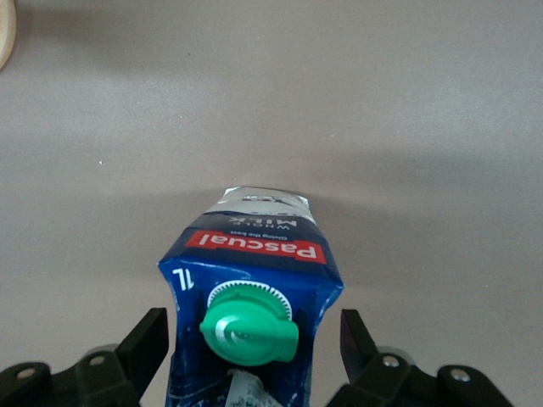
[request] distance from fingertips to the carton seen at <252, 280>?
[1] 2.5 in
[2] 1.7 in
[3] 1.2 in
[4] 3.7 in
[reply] 1
